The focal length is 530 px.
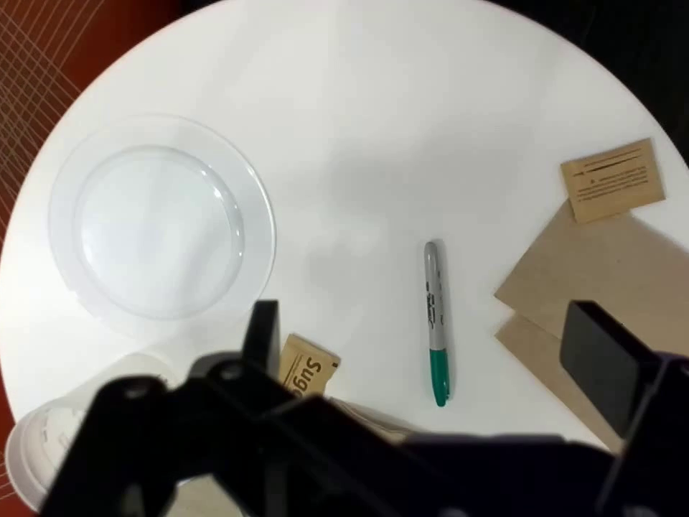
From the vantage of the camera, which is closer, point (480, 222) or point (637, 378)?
point (637, 378)

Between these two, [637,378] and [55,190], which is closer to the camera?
[637,378]

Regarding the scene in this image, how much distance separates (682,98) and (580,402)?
917 millimetres

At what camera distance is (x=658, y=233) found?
16.02 inches

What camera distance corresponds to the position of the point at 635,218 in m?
0.406

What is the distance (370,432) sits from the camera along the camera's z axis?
9.0 cm

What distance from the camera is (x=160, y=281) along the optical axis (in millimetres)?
431

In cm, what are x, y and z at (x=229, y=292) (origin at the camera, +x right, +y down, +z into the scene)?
(-9.5, 2.8, 43.1)

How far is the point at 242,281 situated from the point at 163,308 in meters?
0.073

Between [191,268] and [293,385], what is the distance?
130 millimetres

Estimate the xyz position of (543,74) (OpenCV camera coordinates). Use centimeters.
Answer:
(14.2, -13.2, 38.7)

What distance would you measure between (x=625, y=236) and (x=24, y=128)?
730 mm

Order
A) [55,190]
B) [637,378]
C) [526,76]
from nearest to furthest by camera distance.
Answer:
1. [637,378]
2. [526,76]
3. [55,190]

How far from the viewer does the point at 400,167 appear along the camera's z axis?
40.6 cm

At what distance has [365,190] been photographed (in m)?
0.411

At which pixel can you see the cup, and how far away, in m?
[41, 449], 0.381 m

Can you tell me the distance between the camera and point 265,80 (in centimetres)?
39.5

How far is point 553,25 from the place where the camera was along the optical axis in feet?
3.504
